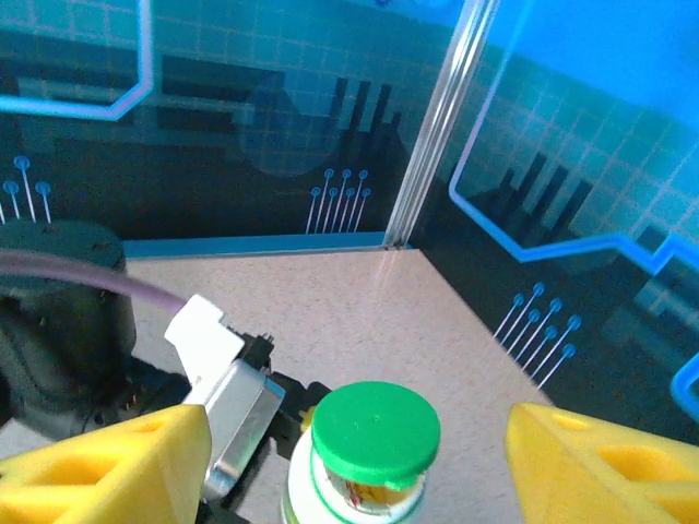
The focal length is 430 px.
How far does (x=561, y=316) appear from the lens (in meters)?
0.625

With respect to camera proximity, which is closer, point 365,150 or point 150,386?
point 150,386

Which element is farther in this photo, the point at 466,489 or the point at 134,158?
the point at 134,158

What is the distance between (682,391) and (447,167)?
1.695ft

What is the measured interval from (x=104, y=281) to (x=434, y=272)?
73.7 centimetres

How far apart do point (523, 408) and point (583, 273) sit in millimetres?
586

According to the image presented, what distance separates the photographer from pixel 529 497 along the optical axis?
8.3cm

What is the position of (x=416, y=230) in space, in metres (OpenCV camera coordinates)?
(0.141, -0.076, 0.922)

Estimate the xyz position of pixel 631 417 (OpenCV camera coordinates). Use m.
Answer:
(0.360, 0.194, 0.542)

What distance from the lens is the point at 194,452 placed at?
3.36 inches

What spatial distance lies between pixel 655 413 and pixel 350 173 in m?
0.600

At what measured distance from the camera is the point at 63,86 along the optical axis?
1.786 ft

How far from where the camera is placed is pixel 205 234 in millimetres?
771

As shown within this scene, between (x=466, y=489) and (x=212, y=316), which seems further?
(x=466, y=489)

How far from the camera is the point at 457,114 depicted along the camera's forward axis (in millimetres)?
793

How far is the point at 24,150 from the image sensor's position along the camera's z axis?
0.570 metres

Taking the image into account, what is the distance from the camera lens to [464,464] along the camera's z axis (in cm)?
52.1

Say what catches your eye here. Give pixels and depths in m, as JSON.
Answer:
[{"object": "green cap", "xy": [375, 429], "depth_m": 0.133}]
